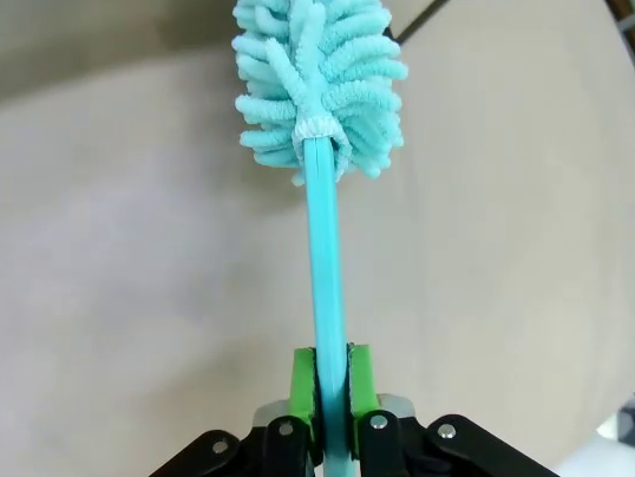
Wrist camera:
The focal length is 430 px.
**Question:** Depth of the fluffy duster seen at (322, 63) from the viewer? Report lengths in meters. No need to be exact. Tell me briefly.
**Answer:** Around 0.14 metres.

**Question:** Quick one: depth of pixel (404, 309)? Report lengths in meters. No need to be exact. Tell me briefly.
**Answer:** Around 0.28 metres.

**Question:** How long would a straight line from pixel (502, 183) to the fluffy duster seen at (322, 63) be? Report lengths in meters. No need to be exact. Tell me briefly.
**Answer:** Straight line: 0.24 metres.

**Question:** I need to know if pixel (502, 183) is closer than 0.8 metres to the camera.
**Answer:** Yes

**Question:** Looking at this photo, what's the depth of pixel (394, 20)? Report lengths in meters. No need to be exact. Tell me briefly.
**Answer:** 0.31 metres from the camera.

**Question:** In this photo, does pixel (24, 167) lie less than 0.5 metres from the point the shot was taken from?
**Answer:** Yes

